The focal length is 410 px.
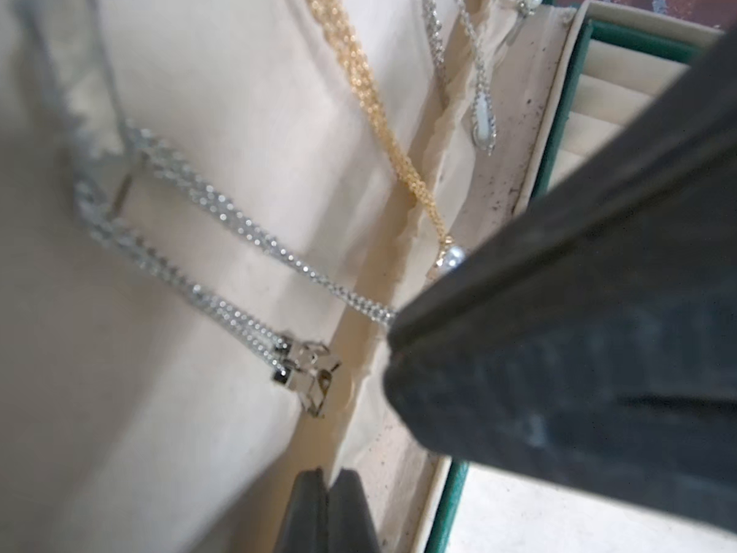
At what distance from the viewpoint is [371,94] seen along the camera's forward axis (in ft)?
0.275

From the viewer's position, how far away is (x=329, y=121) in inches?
3.04

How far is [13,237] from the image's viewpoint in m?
0.038

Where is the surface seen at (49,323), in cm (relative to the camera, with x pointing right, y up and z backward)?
(-3.6, -0.5, -4.3)

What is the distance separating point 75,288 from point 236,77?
33 millimetres

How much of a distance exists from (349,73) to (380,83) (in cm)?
1.6

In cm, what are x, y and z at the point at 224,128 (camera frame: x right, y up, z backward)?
(-2.0, 2.0, -5.6)

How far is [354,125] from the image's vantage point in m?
0.086

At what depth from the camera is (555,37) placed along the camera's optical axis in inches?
6.44

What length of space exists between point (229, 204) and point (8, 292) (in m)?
0.029

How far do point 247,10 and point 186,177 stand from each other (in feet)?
0.076

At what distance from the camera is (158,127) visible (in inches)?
1.86

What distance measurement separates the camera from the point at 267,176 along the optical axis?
6.6cm

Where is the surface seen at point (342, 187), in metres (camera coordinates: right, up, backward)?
(-0.006, 0.018, -0.086)

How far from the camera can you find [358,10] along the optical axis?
3.06 inches

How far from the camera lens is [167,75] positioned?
0.046m

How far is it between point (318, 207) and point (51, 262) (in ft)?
0.157

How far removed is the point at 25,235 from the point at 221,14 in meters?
0.034
